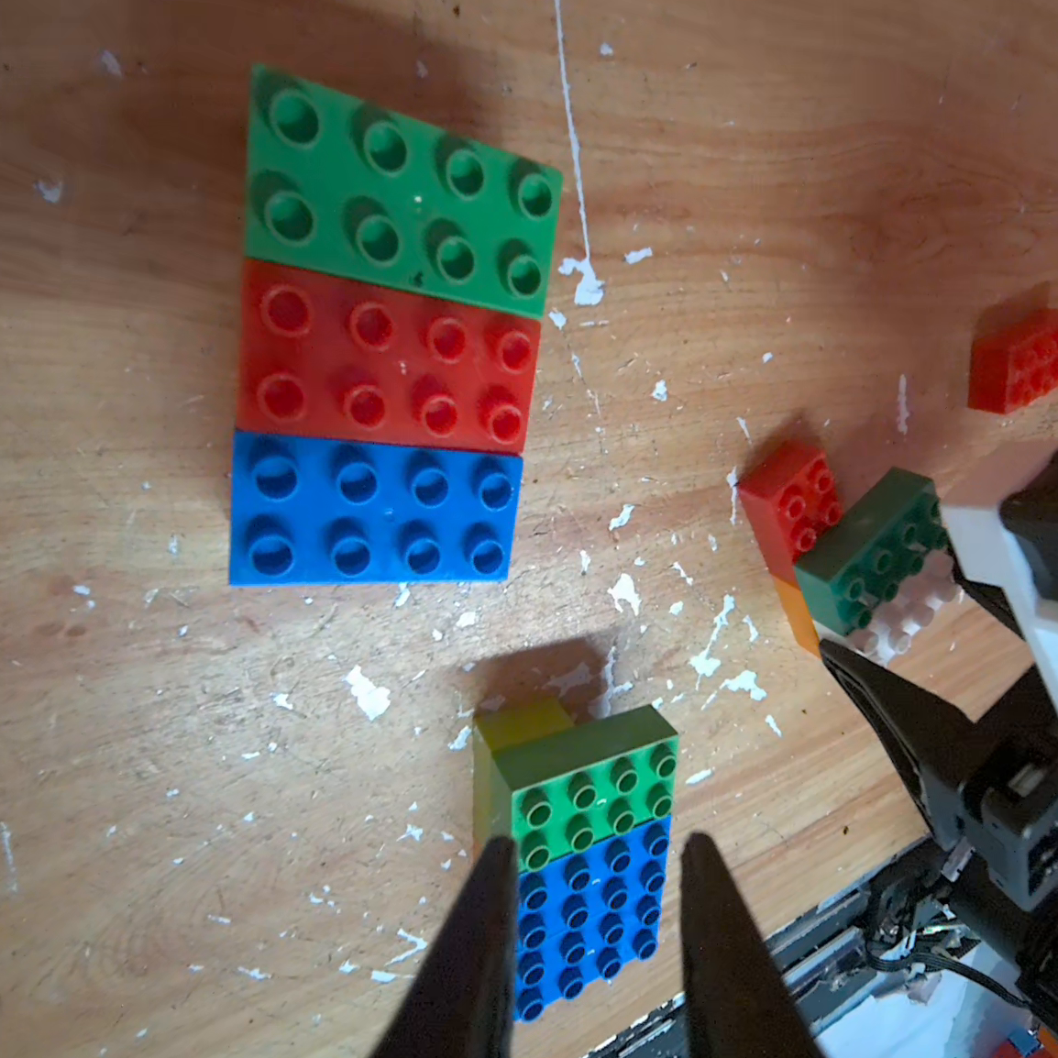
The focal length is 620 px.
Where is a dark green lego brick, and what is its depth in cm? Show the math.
Pixel: (383, 202)
Edges: (247, 160), (555, 226)
Apparent size = √((555 − 247)² + (226 − 160)²) = 315 px
True size ≈ 6.3 cm
Distance = focal length × true size / apparent size = 620 × 6.3 / 315 = 12.4 cm
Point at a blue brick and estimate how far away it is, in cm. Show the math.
Pixel: (347, 511)
Edges: (232, 507), (513, 530)
Apparent size = √((513 − 232)² + (530 − 507)²) = 282 px
True size ≈ 6.3 cm
Distance = focal length × true size / apparent size = 620 × 6.3 / 282 = 13.9 cm
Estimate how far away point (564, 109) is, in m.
0.176
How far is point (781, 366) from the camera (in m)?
0.245
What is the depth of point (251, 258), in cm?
11.9
